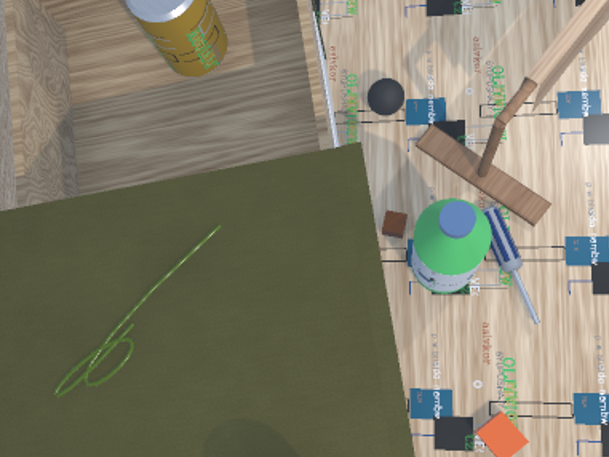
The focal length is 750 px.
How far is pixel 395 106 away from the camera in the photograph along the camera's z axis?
2.875 ft

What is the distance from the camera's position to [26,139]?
63.7cm

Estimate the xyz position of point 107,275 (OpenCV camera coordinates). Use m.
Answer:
(-0.145, 0.035, 0.545)

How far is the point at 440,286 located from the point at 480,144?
186mm

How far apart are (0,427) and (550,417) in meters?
0.559

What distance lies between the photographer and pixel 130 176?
73.5 centimetres

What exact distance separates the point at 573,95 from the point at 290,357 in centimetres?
53.9

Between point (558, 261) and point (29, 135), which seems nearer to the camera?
point (29, 135)

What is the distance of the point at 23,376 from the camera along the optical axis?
0.536 metres

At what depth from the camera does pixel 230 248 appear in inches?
21.20

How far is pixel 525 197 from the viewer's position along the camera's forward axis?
0.855 meters

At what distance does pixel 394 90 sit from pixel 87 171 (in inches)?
14.04

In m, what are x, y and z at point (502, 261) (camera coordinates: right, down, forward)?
(0.213, 0.036, 0.836)

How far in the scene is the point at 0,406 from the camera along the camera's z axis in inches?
21.00

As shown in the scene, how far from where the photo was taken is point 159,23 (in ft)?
2.086
